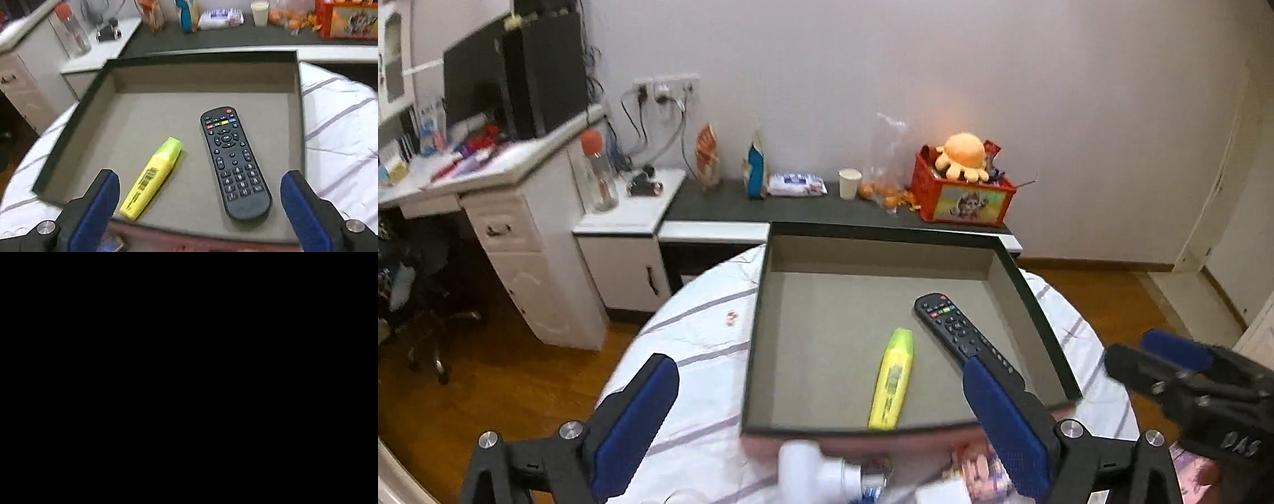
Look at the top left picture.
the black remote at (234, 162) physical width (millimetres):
44
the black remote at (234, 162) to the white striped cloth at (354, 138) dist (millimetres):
146
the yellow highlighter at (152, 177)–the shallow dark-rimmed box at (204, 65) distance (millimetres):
167
